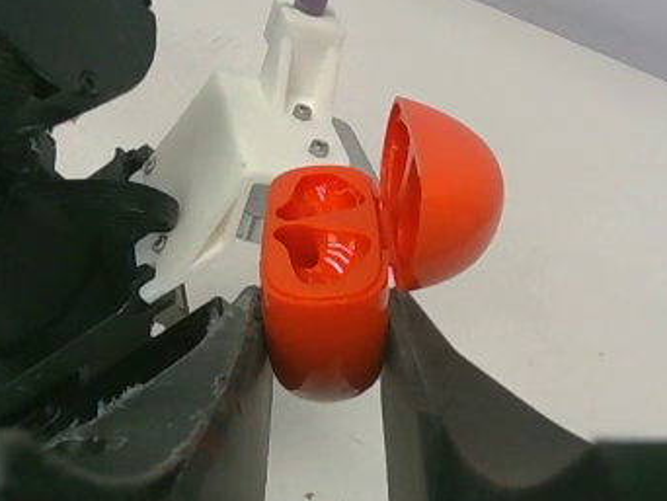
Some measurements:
Which of the surface at (552, 281) and the surface at (256, 386) is at the front, depth-wise?
A. the surface at (552, 281)
B. the surface at (256, 386)
B
Along the viewing direction, how far away is the surface at (30, 236)?
A. 31.6cm
B. 21.0cm
B
What's the camera's distance to the surface at (619, 77)?
A. 28.6cm
B. 62.2cm
C. 135.2cm
D. 13.2cm
B
